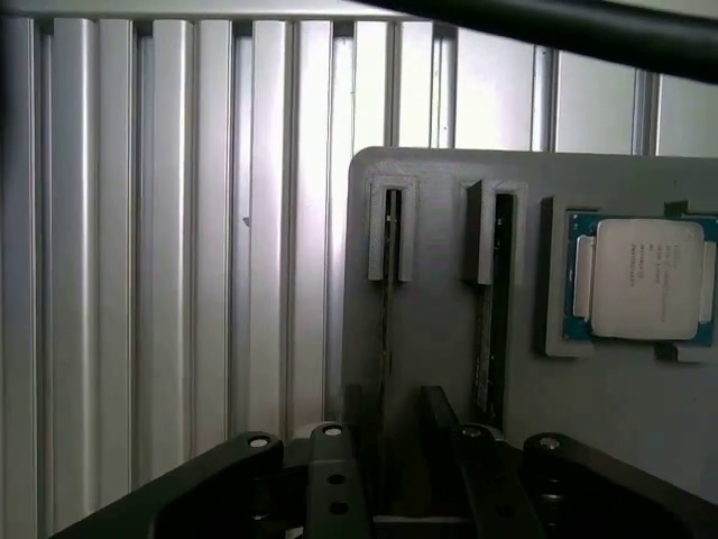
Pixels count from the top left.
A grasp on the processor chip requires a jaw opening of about 3.9 centimetres.
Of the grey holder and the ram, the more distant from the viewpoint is the grey holder.
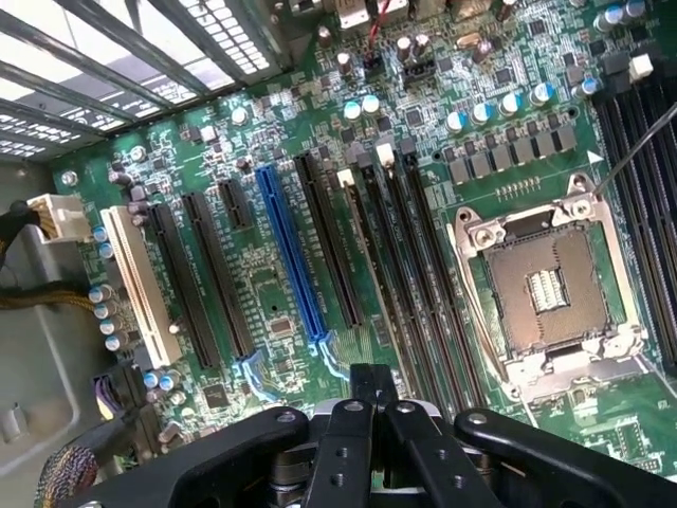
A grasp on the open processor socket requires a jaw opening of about 7.7 centimetres.
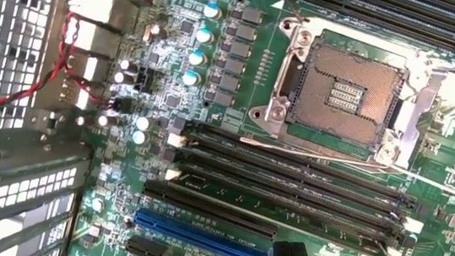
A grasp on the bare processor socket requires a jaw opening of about 5.9 centimetres.
